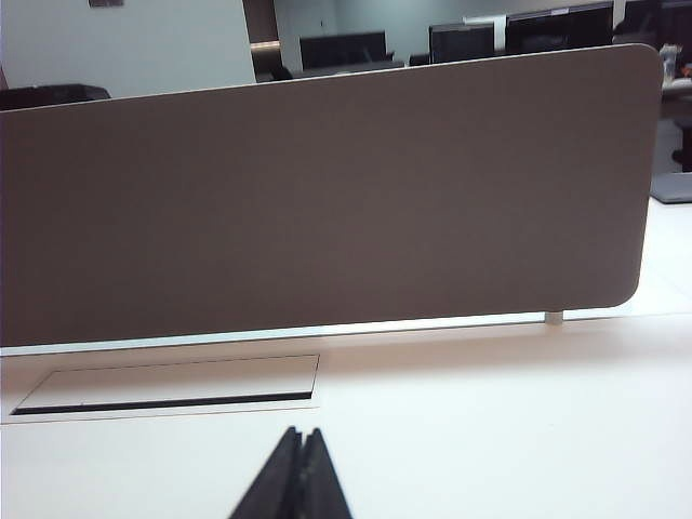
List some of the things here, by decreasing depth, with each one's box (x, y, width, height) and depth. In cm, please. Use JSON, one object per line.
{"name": "black computer monitor", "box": [300, 31, 87, 38], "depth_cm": 335.4}
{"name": "brown desk divider panel", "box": [1, 45, 660, 301], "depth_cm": 58.7}

